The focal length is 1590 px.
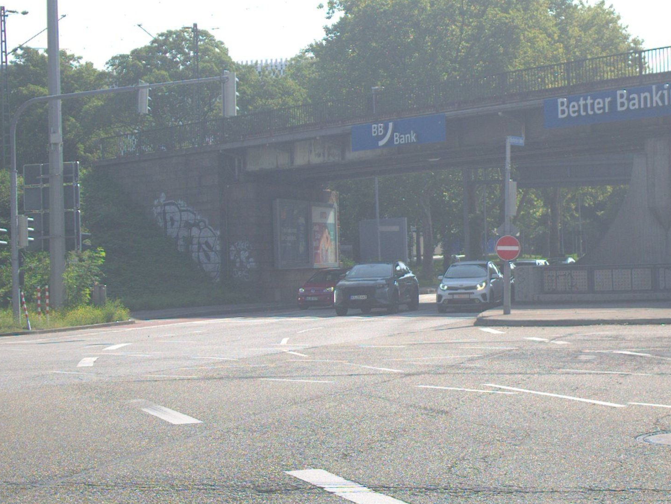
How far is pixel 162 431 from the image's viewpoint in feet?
41.0

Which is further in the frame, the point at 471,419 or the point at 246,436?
the point at 471,419

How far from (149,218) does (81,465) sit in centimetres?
5739

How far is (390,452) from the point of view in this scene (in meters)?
10.8

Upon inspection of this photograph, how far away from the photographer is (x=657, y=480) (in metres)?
9.45

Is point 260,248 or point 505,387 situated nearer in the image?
point 505,387

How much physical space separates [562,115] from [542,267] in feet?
19.6

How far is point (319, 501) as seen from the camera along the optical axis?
879 cm

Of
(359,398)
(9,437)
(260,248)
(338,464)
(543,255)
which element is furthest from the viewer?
(260,248)

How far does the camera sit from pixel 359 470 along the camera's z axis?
32.9 ft

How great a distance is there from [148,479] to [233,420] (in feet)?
10.7

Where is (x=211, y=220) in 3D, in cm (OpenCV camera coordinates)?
(-510, -130, 6519)

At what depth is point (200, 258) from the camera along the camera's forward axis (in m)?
65.6

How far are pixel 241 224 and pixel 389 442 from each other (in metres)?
52.7

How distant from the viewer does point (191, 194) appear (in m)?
66.3

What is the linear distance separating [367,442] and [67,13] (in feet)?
122

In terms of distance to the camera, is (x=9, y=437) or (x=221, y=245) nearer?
(x=9, y=437)

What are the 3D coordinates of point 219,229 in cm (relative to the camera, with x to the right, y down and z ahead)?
(-472, -94, 6472)

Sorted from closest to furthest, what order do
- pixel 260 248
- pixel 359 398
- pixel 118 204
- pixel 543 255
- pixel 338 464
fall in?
1. pixel 338 464
2. pixel 359 398
3. pixel 543 255
4. pixel 260 248
5. pixel 118 204

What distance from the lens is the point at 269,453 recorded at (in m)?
10.9

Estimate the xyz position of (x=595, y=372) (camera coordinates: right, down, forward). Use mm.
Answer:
(3061, 1409, 18664)

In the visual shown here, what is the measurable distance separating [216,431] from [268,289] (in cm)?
5043

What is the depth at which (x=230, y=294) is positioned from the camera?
61160 mm
